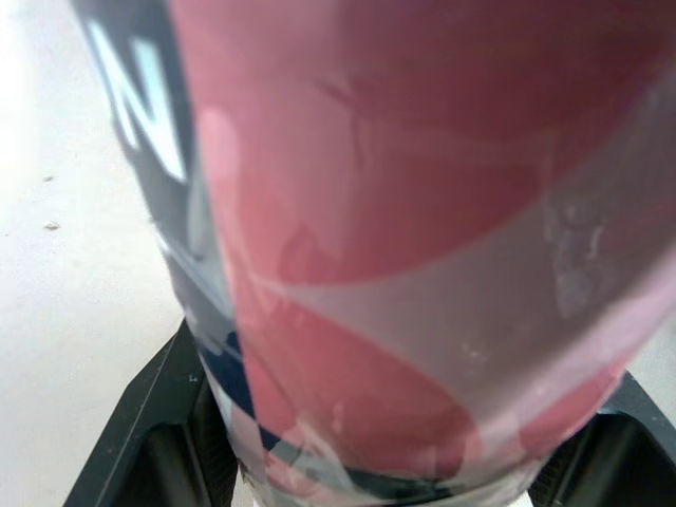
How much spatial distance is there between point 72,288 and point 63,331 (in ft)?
0.040

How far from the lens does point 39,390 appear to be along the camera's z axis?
0.109 meters

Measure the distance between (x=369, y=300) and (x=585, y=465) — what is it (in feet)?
0.149

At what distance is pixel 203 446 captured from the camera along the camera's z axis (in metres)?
0.068

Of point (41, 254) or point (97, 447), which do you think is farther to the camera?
point (41, 254)

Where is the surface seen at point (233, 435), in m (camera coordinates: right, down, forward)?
(-0.018, 0.031, 0.071)

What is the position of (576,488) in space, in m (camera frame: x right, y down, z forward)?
(0.040, 0.040, 0.069)

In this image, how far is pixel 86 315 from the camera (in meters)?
0.116

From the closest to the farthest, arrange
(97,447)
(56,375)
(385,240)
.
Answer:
(97,447)
(385,240)
(56,375)

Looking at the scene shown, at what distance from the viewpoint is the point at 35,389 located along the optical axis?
109 millimetres

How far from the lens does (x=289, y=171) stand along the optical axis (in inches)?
3.68

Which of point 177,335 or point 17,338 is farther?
point 17,338

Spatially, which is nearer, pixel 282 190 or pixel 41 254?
pixel 282 190

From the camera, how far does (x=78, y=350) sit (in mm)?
113

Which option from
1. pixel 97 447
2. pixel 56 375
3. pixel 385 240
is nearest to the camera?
pixel 97 447

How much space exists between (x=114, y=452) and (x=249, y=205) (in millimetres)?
51

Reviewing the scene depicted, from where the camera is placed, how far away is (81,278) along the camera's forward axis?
119 mm

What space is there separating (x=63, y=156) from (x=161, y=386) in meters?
0.101

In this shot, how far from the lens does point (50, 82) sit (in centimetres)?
13.9

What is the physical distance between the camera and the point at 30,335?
11.4cm

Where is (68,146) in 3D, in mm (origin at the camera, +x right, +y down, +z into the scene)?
(-87, -34, 132)
